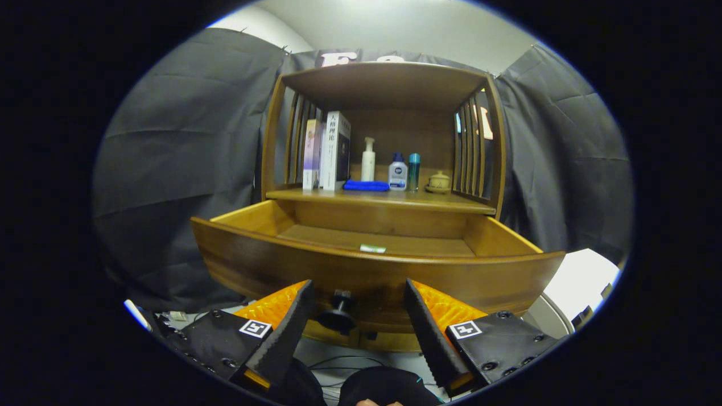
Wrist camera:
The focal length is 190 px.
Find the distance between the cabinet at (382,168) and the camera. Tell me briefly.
The cabinet at (382,168) sits about 26.3in away.
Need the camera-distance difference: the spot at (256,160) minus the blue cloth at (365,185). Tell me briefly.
13.3in farther.
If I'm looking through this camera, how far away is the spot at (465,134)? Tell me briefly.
About 19.2in from the camera.
